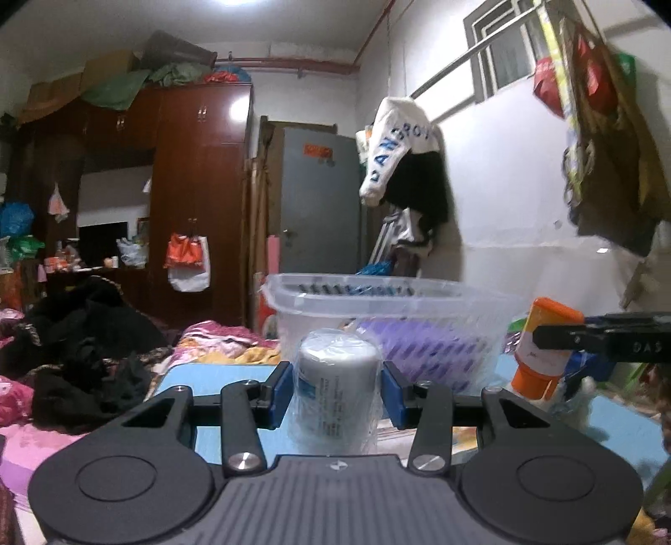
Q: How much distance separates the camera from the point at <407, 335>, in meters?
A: 0.280 m.
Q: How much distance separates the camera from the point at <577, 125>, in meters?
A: 0.463 m.
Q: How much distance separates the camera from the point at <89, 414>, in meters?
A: 0.597 m.
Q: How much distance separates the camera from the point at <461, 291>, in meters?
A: 0.446 m.
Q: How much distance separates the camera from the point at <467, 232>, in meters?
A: 1.336 m.
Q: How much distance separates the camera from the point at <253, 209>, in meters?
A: 2.623 m.
